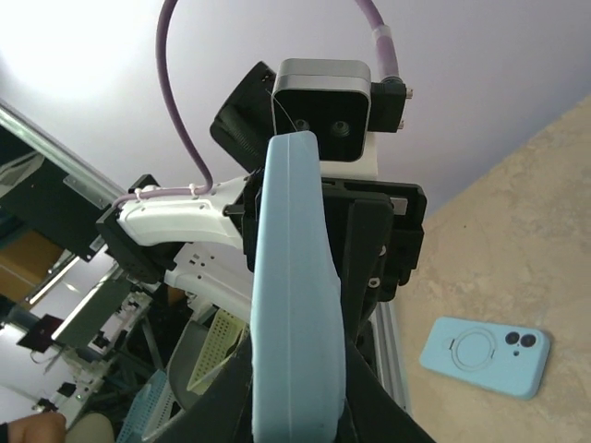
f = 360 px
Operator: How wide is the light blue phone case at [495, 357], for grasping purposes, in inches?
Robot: 3.0
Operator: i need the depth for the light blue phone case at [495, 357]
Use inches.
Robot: 15.8
